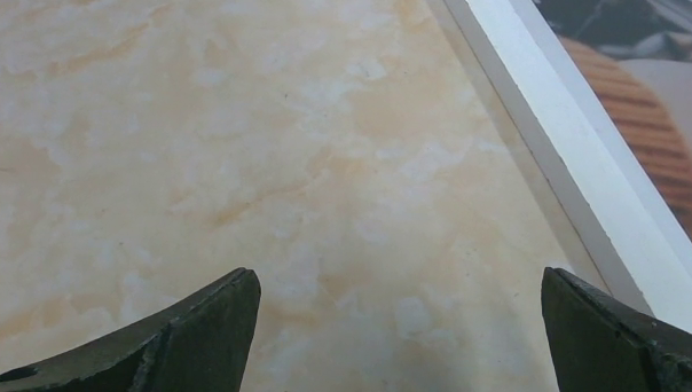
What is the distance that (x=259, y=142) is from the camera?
0.796 ft

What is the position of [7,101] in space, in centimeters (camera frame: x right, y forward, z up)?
(-17.4, 27.7, 4.9)

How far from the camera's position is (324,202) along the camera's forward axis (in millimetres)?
221

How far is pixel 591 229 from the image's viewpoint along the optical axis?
18.8cm

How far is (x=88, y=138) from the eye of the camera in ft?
0.845

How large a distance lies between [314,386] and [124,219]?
0.116 meters

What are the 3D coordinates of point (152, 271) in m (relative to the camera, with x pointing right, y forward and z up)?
(-0.080, 0.215, -0.032)

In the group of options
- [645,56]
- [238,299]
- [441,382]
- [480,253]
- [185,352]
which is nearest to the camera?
[185,352]

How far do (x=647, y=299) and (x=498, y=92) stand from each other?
0.390 feet

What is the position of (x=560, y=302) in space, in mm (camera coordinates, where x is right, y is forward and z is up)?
(57, 125, -28)

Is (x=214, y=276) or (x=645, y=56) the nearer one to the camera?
(x=214, y=276)

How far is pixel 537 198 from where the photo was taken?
0.682ft

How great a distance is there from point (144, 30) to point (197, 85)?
57 millimetres

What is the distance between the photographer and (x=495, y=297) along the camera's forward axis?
189 millimetres

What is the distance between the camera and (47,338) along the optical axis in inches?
8.10

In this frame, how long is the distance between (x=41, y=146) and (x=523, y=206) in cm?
23.1

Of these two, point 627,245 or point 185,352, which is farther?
point 627,245

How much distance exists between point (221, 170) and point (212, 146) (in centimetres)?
1.5

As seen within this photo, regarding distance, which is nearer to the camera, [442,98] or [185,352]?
[185,352]

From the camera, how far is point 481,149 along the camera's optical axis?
0.225m

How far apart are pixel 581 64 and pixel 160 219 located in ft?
0.688

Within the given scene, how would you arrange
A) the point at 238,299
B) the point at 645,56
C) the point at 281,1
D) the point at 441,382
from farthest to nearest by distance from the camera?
the point at 281,1 > the point at 645,56 > the point at 441,382 > the point at 238,299

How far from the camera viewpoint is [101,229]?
9.01 inches
